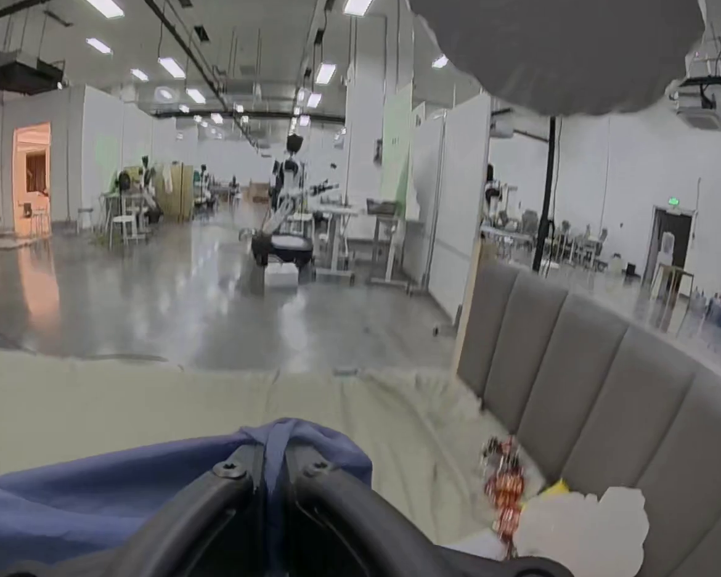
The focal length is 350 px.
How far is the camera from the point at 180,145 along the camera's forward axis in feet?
19.591

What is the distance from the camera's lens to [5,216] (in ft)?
13.952

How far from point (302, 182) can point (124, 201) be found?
3.400m

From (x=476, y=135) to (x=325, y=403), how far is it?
92.49 inches

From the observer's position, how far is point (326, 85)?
6.309m

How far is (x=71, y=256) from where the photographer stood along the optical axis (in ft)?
11.772

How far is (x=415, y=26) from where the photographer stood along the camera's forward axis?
5153 millimetres

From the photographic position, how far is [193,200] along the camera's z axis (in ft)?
19.419

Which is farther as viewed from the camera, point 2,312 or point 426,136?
point 426,136

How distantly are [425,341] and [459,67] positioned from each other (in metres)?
1.902

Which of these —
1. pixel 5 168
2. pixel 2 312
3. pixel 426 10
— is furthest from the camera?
pixel 5 168

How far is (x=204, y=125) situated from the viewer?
6.075 meters

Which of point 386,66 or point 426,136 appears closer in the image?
point 426,136

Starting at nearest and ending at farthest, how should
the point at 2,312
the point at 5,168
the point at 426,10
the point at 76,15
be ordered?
the point at 426,10 < the point at 2,312 < the point at 76,15 < the point at 5,168

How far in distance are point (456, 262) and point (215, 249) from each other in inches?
128.53

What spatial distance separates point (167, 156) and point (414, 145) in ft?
16.313

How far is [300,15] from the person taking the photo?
16.762 ft

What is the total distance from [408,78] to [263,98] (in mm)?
3052

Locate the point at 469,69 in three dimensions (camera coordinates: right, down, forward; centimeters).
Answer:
(33.5, -60.4, 85.1)

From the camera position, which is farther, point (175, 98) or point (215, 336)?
point (175, 98)

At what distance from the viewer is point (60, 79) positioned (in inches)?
164.52

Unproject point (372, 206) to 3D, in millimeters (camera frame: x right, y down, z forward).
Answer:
(143, -859, 3641)

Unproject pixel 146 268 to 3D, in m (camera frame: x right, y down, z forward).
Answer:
(-2.375, -0.238, 3.417)
